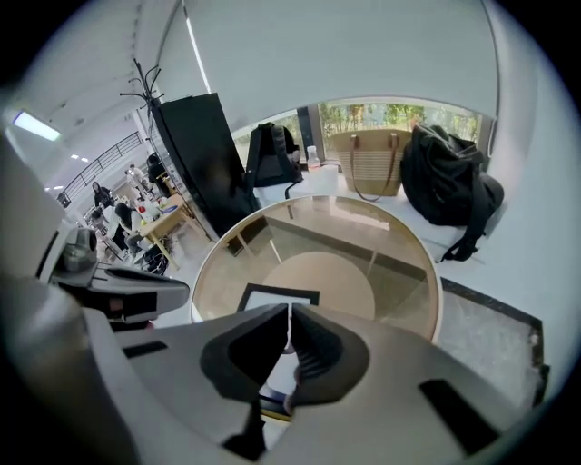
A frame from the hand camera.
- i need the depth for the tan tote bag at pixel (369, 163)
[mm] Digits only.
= 461
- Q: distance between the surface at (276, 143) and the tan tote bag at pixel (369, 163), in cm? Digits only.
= 52.6
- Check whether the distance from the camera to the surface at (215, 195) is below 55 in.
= yes
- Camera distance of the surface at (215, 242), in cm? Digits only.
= 114.3
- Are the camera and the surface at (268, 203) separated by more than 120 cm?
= no
